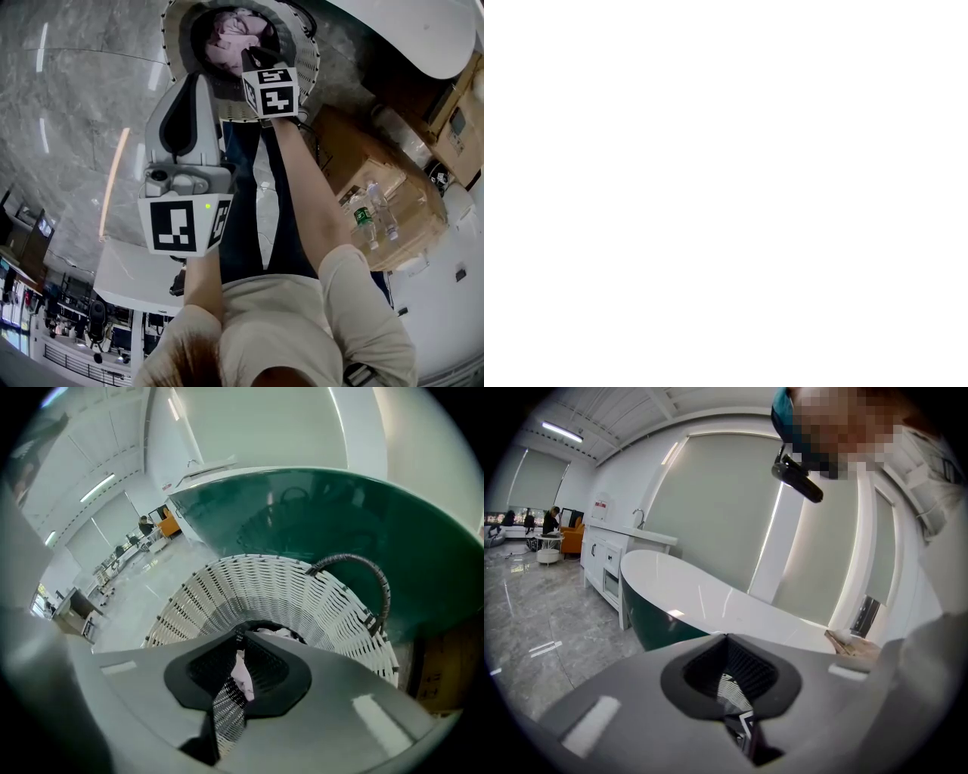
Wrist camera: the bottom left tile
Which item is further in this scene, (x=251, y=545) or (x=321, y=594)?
(x=251, y=545)

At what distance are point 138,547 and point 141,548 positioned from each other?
3.281 feet

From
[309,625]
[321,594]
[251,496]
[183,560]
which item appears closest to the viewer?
[251,496]

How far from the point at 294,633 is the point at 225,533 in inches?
14.07

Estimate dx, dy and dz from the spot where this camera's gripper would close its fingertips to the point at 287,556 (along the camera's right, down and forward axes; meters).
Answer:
(0.093, -0.091, 0.103)

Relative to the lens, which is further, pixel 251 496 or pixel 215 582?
pixel 215 582

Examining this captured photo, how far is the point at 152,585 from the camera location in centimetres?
120.2

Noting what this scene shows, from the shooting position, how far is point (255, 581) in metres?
0.284

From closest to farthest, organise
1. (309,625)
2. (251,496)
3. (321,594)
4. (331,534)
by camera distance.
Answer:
(331,534) → (251,496) → (321,594) → (309,625)

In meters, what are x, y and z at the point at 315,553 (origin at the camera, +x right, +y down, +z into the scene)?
(0.119, -0.037, 0.166)

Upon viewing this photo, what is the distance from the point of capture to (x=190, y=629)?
0.260 meters

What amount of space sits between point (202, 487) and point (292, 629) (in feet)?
1.444

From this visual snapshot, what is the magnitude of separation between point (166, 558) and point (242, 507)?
1.954m

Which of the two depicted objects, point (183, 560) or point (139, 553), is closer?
point (183, 560)

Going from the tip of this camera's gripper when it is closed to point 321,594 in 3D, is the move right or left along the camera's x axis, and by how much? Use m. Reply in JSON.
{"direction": "right", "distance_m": 0.144}

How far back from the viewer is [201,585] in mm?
287

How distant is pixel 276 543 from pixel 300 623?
0.230m

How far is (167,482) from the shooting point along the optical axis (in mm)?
1550

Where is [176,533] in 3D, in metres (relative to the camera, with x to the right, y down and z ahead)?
(-1.692, -1.097, 2.587)

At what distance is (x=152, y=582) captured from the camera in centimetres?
126.9

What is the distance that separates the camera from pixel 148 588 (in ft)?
3.928

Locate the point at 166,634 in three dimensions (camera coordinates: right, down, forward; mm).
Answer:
(-157, 122, 199)

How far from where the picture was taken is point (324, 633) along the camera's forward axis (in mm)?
201

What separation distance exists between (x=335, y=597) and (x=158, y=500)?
5122 mm

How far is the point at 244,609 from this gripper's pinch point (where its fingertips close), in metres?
0.276

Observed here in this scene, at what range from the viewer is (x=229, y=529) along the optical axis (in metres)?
0.241

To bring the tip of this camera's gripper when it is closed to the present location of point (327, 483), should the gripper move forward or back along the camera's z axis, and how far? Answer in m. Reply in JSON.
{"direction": "back", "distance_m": 0.022}
